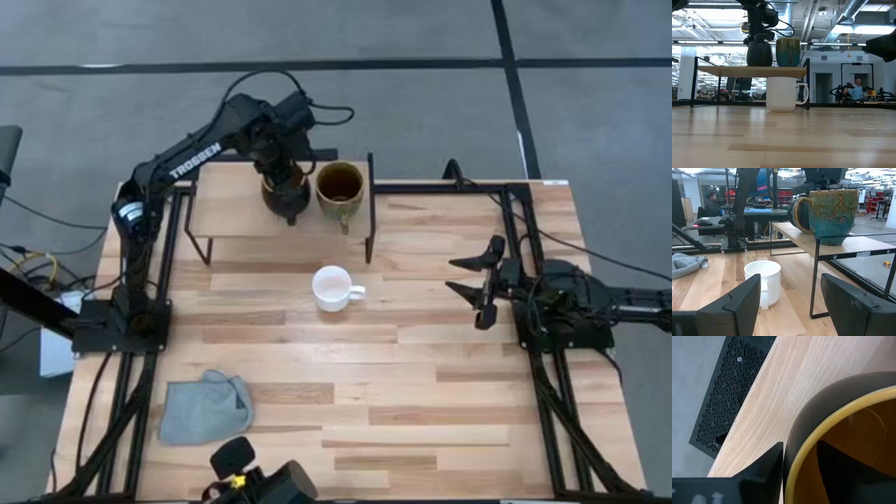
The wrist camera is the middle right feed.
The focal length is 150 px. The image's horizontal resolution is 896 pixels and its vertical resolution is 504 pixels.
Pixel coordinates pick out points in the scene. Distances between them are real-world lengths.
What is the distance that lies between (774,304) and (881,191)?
5672 millimetres

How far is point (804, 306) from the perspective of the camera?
373 millimetres

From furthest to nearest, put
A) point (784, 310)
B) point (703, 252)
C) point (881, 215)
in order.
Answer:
point (881, 215) → point (703, 252) → point (784, 310)

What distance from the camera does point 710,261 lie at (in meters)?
0.614

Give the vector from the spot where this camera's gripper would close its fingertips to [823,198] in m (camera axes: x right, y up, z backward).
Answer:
(0.071, 0.123, -0.189)

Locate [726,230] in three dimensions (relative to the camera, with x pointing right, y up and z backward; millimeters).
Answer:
(-273, 101, -709)

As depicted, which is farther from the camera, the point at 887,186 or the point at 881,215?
the point at 881,215

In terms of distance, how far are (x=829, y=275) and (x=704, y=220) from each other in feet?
3.730

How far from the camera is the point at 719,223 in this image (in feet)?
3.370

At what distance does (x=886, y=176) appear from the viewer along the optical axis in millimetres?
4579

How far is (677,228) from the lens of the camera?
646 millimetres

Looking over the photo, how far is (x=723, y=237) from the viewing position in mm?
983

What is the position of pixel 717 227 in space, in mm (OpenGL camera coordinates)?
(-435, 161, -974)

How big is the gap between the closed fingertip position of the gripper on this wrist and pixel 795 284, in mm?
370

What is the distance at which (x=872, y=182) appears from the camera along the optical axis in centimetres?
466.8

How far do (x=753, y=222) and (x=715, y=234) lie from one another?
0.904ft

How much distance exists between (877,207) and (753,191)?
205.77 inches

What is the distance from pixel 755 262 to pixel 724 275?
0.185 metres

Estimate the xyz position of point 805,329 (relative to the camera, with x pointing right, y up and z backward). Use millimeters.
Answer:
(44, -157, -309)

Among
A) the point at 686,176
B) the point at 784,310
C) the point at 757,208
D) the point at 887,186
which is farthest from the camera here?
the point at 887,186

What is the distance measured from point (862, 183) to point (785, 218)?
462.8 cm

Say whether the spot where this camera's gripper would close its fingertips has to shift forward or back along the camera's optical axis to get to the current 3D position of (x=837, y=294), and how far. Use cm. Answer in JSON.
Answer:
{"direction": "back", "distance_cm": 2.7}

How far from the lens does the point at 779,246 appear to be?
0.805 metres

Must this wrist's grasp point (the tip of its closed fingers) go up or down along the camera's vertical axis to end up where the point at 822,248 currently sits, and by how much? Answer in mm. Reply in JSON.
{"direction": "up", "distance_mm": 25}

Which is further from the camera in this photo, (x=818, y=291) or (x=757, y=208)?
(x=757, y=208)

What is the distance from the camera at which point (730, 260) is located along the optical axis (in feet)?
2.050

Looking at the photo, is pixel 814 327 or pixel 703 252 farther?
pixel 703 252
